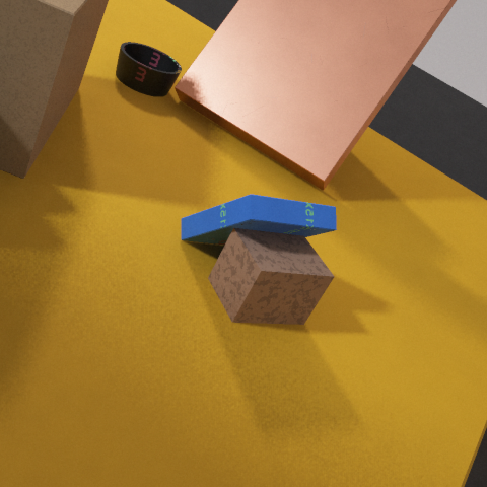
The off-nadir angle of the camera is 61 deg.
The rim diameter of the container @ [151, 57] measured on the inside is 49 mm.
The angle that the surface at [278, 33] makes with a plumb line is 36 deg.
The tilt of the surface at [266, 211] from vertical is 47 deg.
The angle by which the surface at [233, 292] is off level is 90 deg.
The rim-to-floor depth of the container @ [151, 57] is 20 mm.
